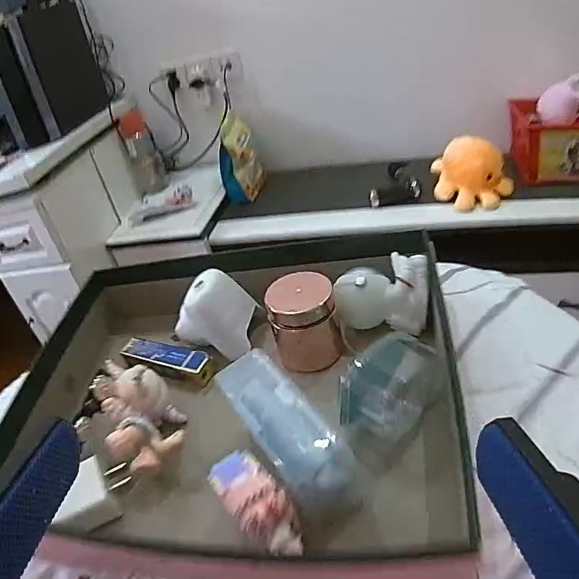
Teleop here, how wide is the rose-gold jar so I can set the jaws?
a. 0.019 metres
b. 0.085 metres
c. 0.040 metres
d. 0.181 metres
c. 0.040 metres

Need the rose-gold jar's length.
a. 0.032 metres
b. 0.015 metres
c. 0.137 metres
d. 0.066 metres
d. 0.066 metres

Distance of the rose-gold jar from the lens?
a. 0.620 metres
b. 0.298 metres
b. 0.298 metres

